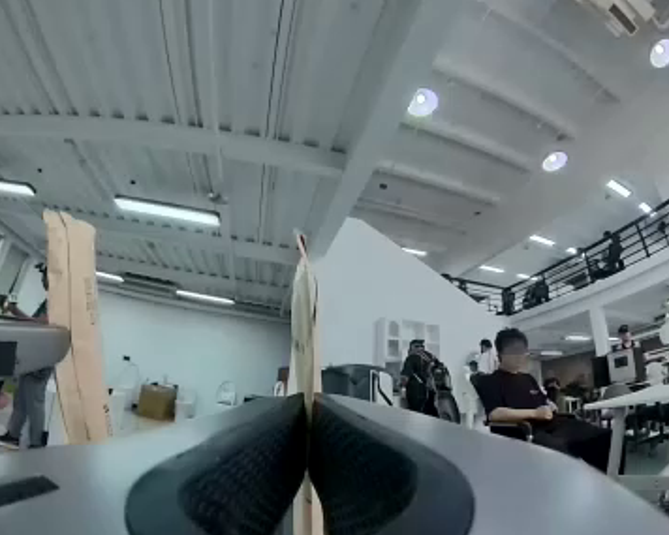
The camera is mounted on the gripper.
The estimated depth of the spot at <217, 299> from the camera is 5.07m.
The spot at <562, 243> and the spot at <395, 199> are 4.40m apart.
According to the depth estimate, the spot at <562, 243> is 6.05m from the camera.
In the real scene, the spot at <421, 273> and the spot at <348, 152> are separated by 3.16m, point to point.
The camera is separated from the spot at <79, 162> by 2.23m.
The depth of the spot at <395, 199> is 7.31m.
